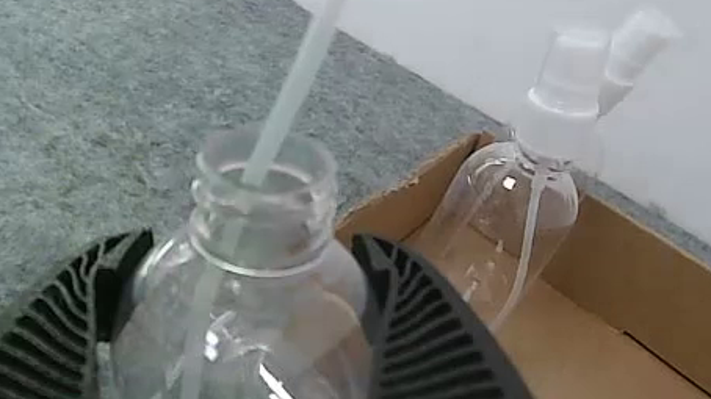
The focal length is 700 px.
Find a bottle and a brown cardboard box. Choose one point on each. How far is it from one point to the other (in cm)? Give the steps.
Bottle: at (284, 348), depth ≈ 10.6 cm
Brown cardboard box: at (628, 343), depth ≈ 33.8 cm
Difference in the image plane ≈ 18.9 cm
Depth difference = 33.8 − 10.6 = 23.2 cm
Distance = √(difference in the image plane² + depth difference²) = √(18.9² + 23.2²) = 29.9 cm
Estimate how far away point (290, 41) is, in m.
0.506
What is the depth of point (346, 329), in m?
0.110
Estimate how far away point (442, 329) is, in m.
0.099
